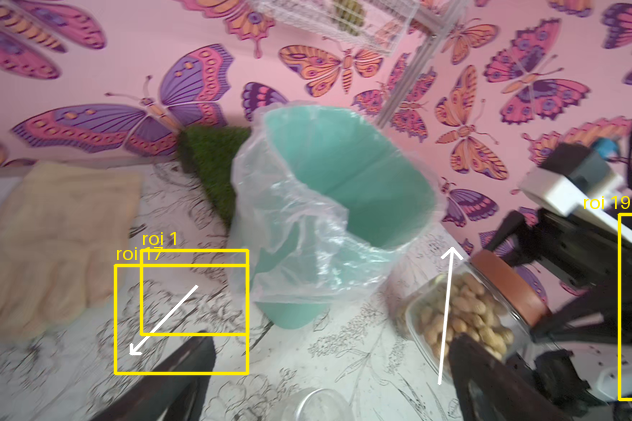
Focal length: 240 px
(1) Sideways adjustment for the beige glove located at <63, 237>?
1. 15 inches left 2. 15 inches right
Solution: 1
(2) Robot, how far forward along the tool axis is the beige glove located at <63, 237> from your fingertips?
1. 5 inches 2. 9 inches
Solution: 2
